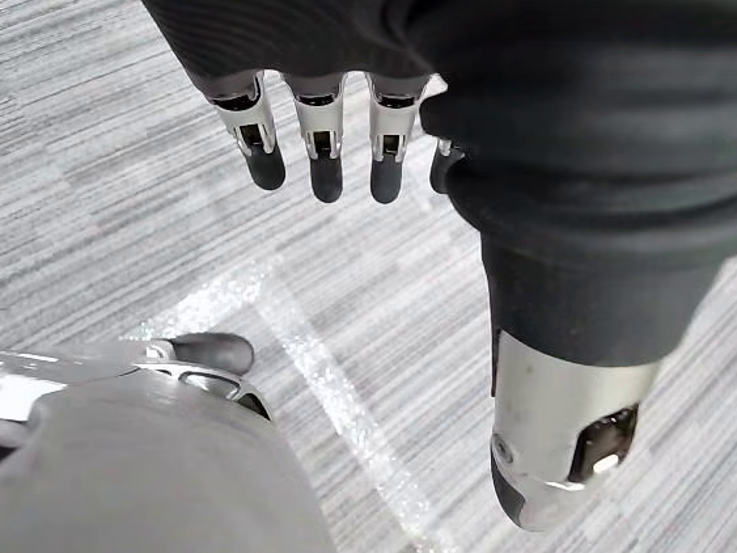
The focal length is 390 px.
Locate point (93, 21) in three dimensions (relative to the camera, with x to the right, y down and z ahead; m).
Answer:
(-0.421, -0.389, 0.621)

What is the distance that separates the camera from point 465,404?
649 mm

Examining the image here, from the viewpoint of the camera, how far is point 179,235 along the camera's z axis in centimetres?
59.1

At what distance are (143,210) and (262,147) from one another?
52.1 centimetres

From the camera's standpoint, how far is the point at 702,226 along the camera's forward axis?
5.5cm

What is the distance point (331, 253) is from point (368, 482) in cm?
36.0

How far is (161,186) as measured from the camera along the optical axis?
0.598 metres

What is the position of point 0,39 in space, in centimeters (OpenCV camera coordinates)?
(-53.9, -34.6, 58.6)

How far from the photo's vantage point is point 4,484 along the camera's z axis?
11.9 cm

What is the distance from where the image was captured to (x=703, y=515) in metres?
0.737

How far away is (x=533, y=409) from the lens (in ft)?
0.253

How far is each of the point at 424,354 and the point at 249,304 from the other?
0.291m

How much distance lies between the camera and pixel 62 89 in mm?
593

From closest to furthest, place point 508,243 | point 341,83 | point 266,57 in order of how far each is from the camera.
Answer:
point 508,243 → point 266,57 → point 341,83

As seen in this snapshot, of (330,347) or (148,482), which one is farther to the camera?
(330,347)

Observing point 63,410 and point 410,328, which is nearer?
point 63,410

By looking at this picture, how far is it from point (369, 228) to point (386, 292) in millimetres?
111

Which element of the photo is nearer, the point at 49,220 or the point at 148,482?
the point at 148,482

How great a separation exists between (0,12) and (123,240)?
392mm

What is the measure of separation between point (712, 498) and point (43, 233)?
123.5 cm

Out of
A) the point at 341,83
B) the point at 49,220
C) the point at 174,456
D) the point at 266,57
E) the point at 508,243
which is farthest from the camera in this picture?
the point at 49,220

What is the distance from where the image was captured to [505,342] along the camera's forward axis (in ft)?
0.254

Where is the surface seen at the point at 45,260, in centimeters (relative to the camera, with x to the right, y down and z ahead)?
(-44.3, -2.2, 54.4)
